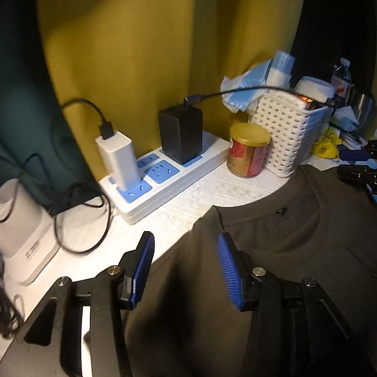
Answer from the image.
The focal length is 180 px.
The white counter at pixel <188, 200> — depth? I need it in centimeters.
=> 21.9 cm
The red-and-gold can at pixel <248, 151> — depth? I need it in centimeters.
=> 21.4 cm
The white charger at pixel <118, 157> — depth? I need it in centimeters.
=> 16.3 cm
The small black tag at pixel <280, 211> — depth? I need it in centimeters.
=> 19.6 cm
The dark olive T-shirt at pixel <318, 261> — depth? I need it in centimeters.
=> 14.5 cm
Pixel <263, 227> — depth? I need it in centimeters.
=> 18.2 cm
